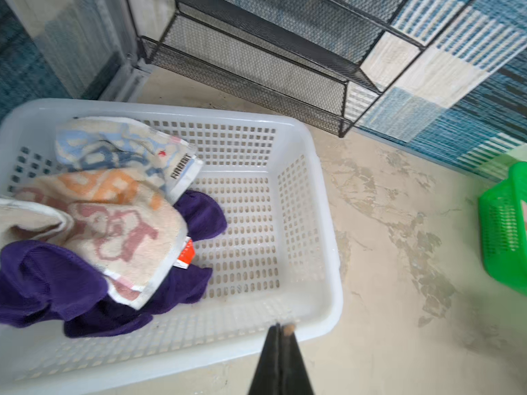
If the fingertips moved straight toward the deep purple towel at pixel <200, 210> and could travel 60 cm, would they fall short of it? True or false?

False

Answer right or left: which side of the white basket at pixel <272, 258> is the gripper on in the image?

Right

